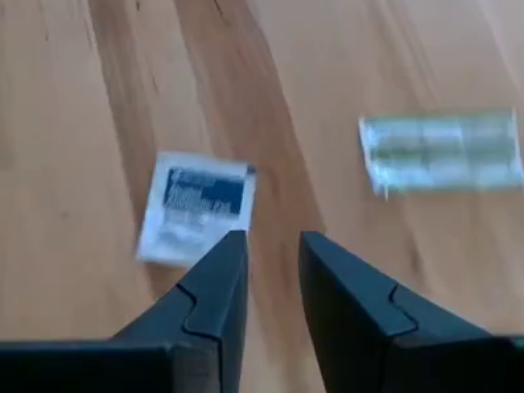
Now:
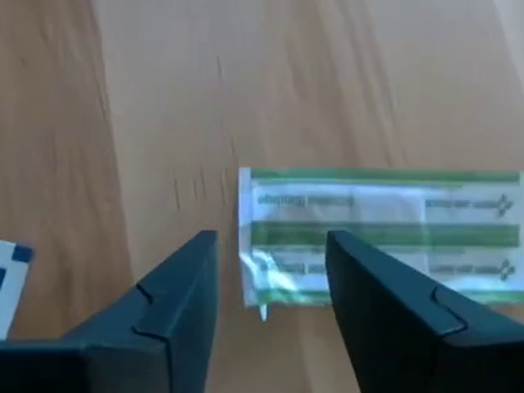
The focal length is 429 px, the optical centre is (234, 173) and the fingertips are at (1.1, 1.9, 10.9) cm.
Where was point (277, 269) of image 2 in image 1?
[387, 172]
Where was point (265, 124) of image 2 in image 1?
[368, 91]
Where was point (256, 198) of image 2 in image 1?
[370, 134]
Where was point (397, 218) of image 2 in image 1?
[447, 140]
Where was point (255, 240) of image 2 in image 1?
[373, 156]
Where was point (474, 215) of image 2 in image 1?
[489, 132]
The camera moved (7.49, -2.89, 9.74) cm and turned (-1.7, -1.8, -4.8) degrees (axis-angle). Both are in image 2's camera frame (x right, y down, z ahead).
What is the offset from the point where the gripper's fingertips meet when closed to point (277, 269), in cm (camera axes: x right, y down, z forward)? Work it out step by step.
Match in image 1: (387, 172)
Lens distortion: small
Without the rotation = (387, 172) rotated by (1.7, 1.8, 4.8) degrees = (402, 173)
Disparity in x = 402 - 277 = 125 px
Pixels from centre = 402 - 234 = 168 px
Depth = (focal length · move right - pixels from centre · move ahead) / disparity = (429 · 7.49 - 168 · 9.74) / 125 = (3213.21 - 1636.32) / 125 = 1576.89 / 125 = 12.6 cm
Right of the camera = (x - centre x) · depth / focal length = (277 - 234) · 12.6 / 429 = 1.3 cm
Down from the camera = (y - centre y) · depth / focal length = (269 - 173) · 12.6 / 429 = 2.8 cm
From the fingertips = (right, down, depth) - fingertips = (1.3, 2.8, 12.6) - (1.1, 1.9, 10.9) = (0.2, 0.9, 1.7) cm
Would the fingertips close on that exact spot? maybe
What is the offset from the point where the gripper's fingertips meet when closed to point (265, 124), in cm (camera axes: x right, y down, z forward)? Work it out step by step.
Match in image 1: (368, 91)
Lens distortion: small
Without the rotation = (368, 91) rotated by (1.7, 1.8, 4.8) degrees = (391, 89)
Disparity in x = 391 - 265 = 126 px
Pixels from centre = 391 - 234 = 157 px
Depth = (focal length · move right - pixels from centre · move ahead) / disparity = (429 · 7.49 - 157 · 9.74) / 126 = (3213.21 - 1529.18) / 126 = 1684.03 / 126 = 13.4 cm
Right of the camera = (x - centre x) · depth / focal length = (265 - 234) · 13.4 / 429 = 1.0 cm
Down from the camera = (y - centre y) · depth / focal length = (124 - 173) · 13.4 / 429 = -1.5 cm
From the fingertips = (right, down, depth) - fingertips = (1.0, -1.5, 13.4) - (1.1, 1.9, 10.9) = (-0.1, -3.4, 2.5) cm
Would the fingertips close on that exact spot? no
